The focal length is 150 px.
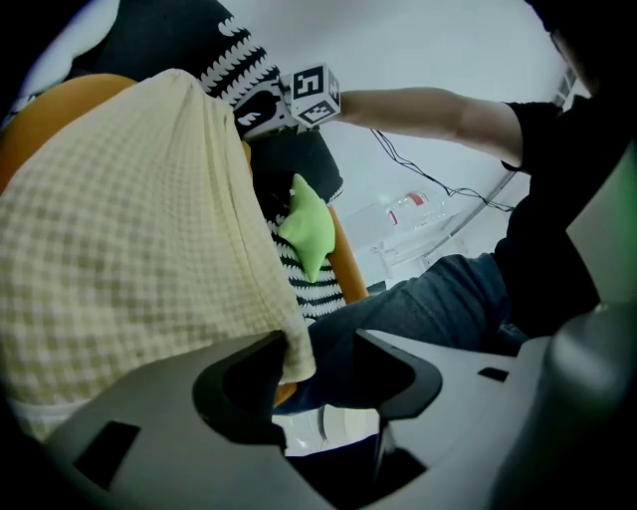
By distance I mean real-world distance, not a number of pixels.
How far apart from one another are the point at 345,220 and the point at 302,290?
31.57 inches

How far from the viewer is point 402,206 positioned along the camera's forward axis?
1026 mm

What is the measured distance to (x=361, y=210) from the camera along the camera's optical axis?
3.595 ft

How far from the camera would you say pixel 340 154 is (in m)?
0.594

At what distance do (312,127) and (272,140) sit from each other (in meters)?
0.204

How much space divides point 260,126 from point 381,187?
2.858ft

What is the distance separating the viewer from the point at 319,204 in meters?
0.539

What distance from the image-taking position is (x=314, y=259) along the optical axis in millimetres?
485

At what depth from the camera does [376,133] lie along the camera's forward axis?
519 millimetres

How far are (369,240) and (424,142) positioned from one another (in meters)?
0.697

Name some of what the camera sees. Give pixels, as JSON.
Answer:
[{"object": "shorts", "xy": [129, 248]}]

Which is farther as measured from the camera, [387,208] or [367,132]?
[387,208]

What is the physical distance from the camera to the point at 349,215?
3.664ft

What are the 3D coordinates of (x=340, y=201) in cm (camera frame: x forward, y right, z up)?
(91.8, 13.8, 34.4)

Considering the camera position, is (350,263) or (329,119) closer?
(329,119)

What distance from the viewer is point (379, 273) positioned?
6.764 ft

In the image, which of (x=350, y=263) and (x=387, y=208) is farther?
(x=387, y=208)

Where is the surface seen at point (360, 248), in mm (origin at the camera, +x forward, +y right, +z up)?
(1062, 300, 52)
